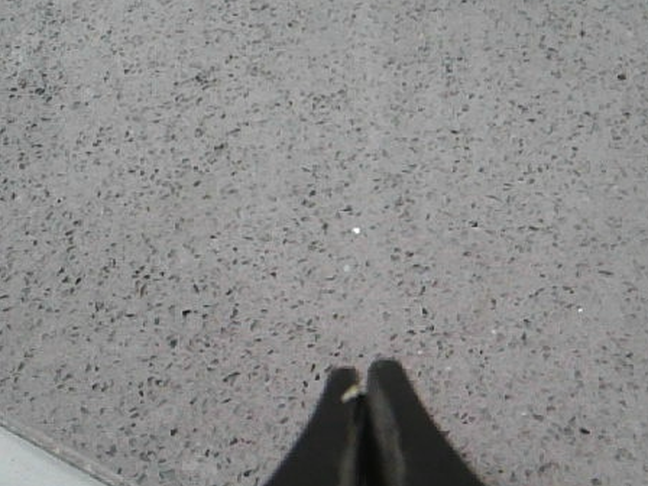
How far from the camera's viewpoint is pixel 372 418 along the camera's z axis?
95 mm

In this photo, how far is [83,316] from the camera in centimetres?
24.4

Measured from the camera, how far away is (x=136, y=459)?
0.721ft

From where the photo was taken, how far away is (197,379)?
0.230 meters

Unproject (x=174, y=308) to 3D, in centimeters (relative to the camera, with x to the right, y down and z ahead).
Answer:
(-5.0, 2.2, 24.3)

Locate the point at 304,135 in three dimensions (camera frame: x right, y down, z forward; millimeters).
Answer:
(-8, -42, 275)

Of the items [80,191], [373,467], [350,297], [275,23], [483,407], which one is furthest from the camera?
[275,23]

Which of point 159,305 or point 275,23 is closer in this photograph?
point 159,305

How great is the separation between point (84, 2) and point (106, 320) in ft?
0.507

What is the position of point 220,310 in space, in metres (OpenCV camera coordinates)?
(-0.034, 0.022, 0.241)

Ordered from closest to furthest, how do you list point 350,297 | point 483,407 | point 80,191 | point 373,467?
1. point 373,467
2. point 483,407
3. point 350,297
4. point 80,191

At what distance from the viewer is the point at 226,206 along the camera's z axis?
26.1 cm

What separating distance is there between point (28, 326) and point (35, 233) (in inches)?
1.40

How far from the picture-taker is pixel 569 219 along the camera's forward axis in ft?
0.819

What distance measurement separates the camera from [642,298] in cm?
23.3

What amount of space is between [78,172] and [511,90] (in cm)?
17.0

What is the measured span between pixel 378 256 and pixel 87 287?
100mm

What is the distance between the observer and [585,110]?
273mm

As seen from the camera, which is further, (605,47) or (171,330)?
(605,47)

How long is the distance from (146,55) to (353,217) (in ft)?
0.385

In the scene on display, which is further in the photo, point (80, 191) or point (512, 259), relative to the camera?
point (80, 191)

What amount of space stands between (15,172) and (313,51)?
4.91 inches

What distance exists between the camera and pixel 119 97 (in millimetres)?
290
